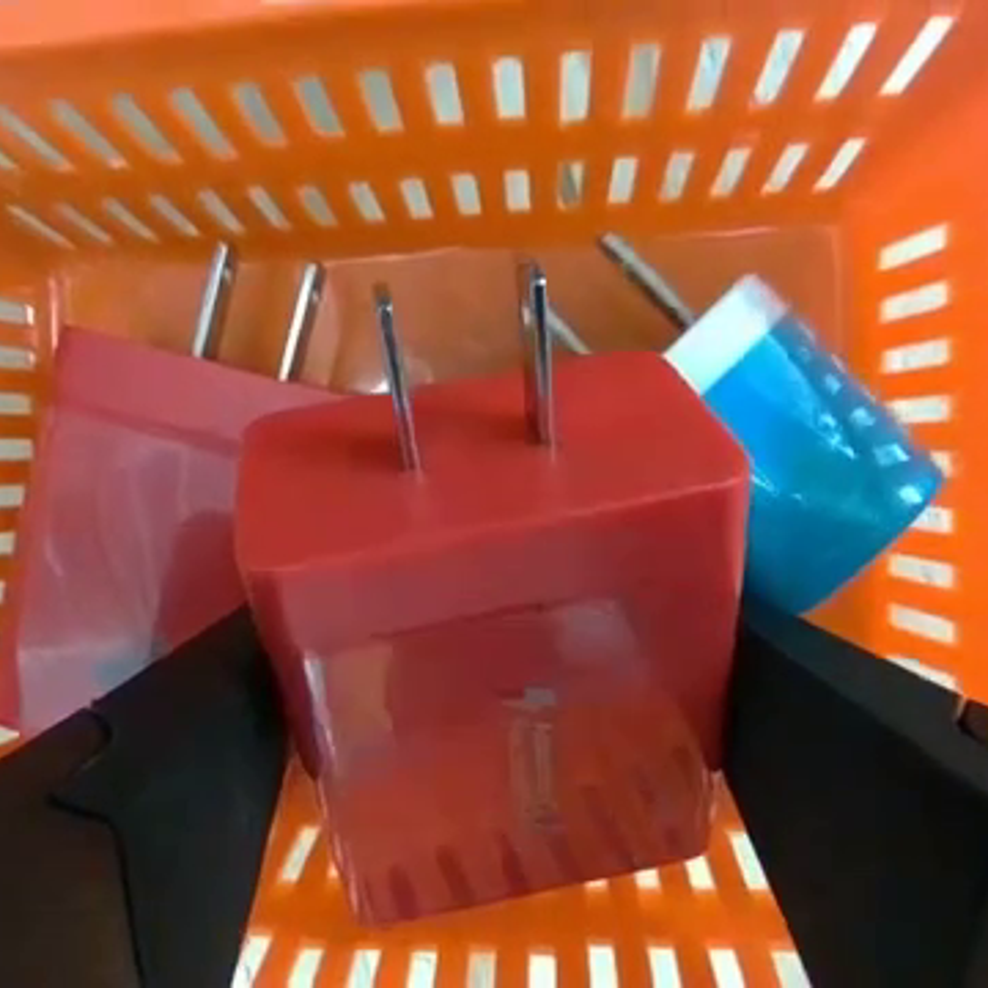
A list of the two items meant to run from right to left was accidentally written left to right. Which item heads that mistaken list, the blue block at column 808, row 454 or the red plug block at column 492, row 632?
the red plug block

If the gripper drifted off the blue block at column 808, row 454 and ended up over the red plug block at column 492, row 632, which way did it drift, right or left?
left

